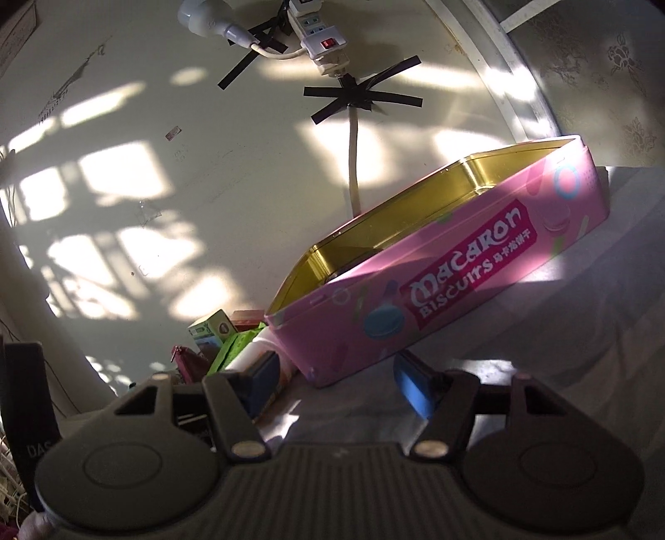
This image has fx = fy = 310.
Input: From this vantage point, how far off is the spot at (x=105, y=177)?
(1) 23.5 cm
(2) 46.4 cm
(3) 181.7 cm
(4) 91.9 cm
Output: (2)
Input: From this vantage point, how far off is the spot at (x=499, y=150)?
(1) 147.0 cm
(2) 306.5 cm
(3) 70.6 cm
(4) 33.9 cm
Output: (4)
Input: From this vantage point, how far off is the spot at (x=396, y=77)?
(1) 46.3 cm
(2) 26.0 cm
Output: (1)
Input: From this vantage point, how far off is the spot at (x=344, y=213)?
(1) 53.0 cm
(2) 181.8 cm
(3) 98.2 cm
Output: (1)
